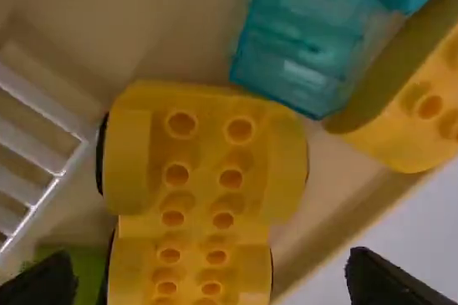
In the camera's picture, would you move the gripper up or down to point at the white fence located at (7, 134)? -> Up
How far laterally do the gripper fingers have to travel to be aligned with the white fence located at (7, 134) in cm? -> Left by 6.4 centimetres
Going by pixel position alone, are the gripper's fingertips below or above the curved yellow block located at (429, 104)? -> Below
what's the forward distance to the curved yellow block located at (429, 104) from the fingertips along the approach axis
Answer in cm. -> 2.1 centimetres
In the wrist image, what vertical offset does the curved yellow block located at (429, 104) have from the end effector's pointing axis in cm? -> Up by 4.3 centimetres
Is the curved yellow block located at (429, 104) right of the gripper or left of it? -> Right
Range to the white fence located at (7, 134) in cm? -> 10.2 centimetres
